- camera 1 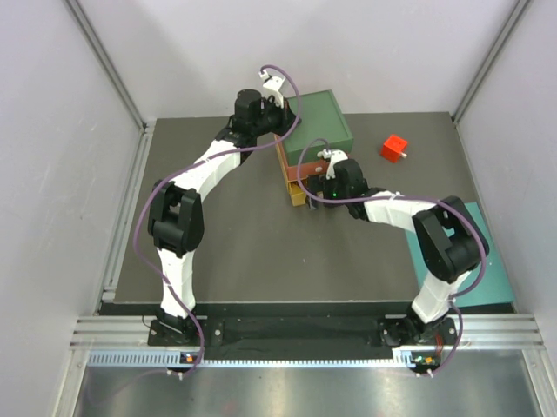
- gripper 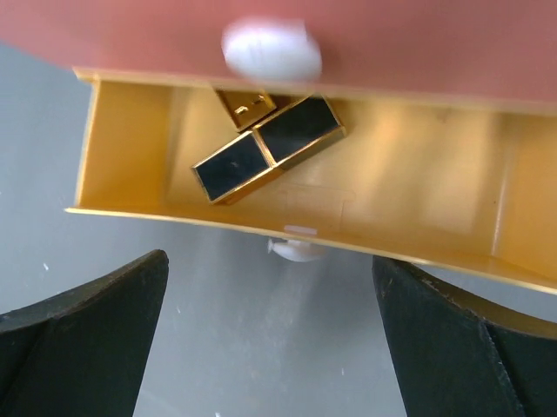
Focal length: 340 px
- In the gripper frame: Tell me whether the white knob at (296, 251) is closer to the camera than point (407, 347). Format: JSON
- {"estimate": false}
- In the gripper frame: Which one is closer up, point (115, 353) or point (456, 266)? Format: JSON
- {"estimate": "point (115, 353)"}
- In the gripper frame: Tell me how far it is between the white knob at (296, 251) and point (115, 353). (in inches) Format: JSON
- {"estimate_in": 4.1}
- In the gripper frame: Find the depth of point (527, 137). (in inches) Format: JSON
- {"estimate_in": 5.9}
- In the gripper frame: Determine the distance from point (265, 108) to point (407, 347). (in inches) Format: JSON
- {"estimate_in": 4.8}
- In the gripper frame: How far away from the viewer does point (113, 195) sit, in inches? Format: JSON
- {"estimate_in": 6.2}
